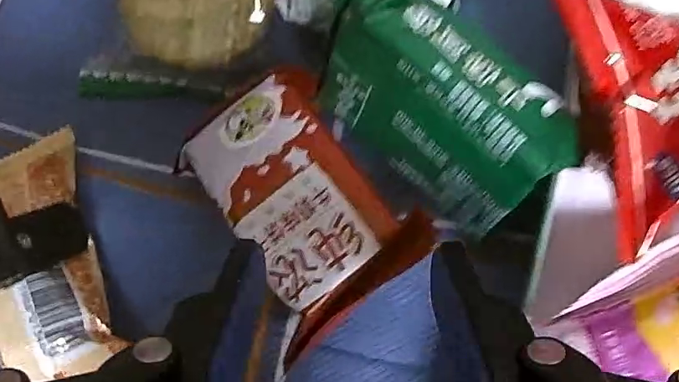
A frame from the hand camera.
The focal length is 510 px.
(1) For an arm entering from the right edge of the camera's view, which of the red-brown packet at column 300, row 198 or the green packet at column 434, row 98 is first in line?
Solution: the green packet
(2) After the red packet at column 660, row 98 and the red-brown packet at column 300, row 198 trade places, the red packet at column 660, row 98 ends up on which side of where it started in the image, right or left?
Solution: left
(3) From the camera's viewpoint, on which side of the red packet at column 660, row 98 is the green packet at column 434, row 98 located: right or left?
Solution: left
